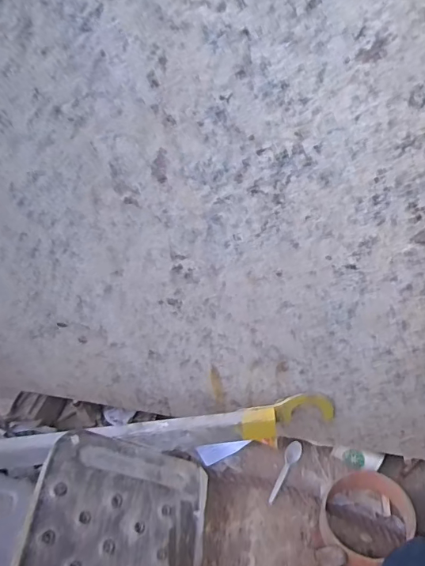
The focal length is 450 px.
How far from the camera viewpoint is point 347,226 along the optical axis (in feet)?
1.519

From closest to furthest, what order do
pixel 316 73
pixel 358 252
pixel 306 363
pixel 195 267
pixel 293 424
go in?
pixel 316 73
pixel 358 252
pixel 195 267
pixel 306 363
pixel 293 424

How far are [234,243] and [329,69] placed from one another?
0.212 meters

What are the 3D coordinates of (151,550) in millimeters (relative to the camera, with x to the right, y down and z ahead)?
(-84, 377, 621)

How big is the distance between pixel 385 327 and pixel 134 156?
0.355 m

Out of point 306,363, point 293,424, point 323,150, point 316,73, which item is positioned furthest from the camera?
point 293,424

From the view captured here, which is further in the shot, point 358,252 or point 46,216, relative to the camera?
point 46,216

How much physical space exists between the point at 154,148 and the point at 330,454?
27.93 inches

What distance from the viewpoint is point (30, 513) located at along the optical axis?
22.30 inches

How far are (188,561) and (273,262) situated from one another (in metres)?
0.462

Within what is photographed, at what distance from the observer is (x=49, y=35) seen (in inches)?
16.56

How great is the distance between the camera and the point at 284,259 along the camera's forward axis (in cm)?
51.7

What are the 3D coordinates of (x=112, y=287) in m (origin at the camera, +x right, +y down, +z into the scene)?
(-0.133, 0.009, 0.643)

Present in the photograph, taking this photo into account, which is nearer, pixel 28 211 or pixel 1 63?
pixel 1 63

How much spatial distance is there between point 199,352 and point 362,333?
0.255 m

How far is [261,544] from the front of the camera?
76.8 centimetres

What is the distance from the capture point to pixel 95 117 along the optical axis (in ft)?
1.518

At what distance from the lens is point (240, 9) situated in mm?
358

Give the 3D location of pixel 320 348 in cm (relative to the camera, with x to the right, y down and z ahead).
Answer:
(15.1, 9.2, 61.0)

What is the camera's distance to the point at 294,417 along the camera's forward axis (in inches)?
29.77

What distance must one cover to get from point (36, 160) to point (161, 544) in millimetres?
530

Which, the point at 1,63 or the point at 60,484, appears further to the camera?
the point at 60,484

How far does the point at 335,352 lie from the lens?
60.8cm
